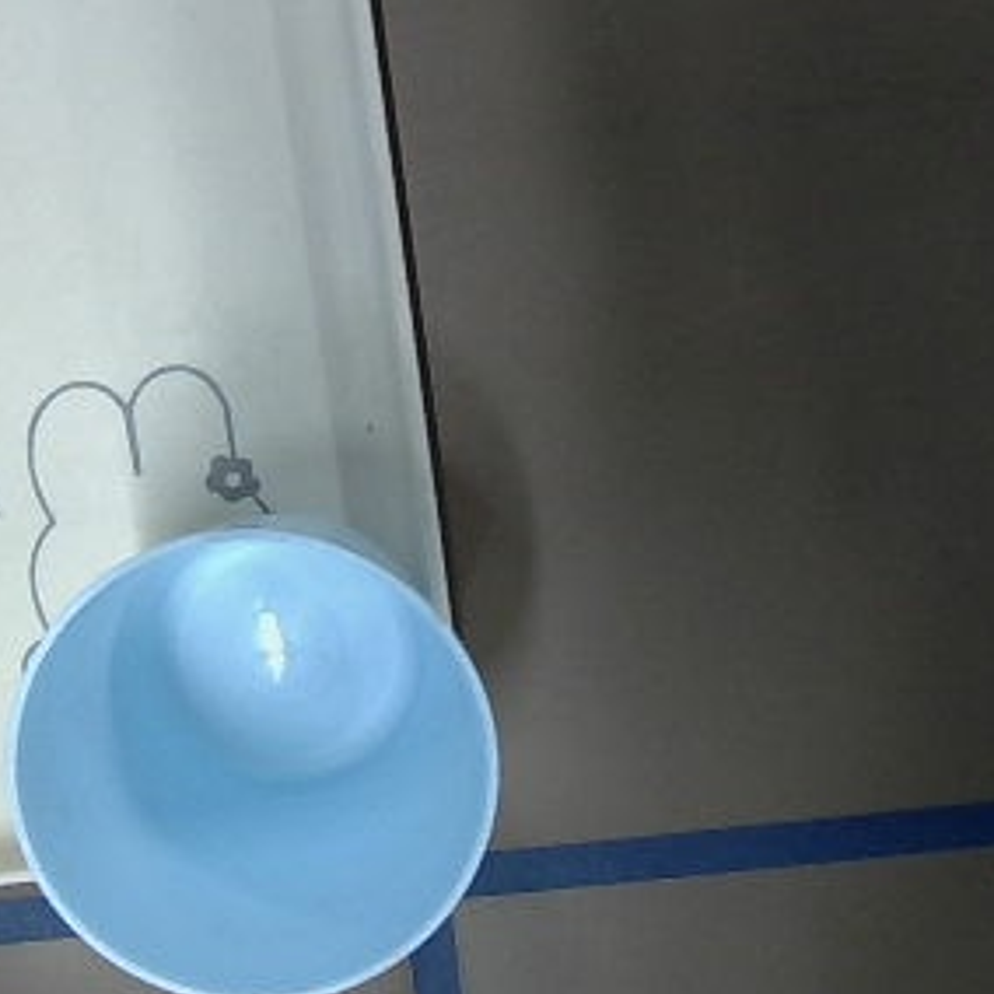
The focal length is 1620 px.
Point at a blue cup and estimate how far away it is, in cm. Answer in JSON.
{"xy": [250, 761], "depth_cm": 33.6}
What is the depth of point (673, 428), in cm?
32.9
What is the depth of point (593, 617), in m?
0.337
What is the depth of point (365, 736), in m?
0.335
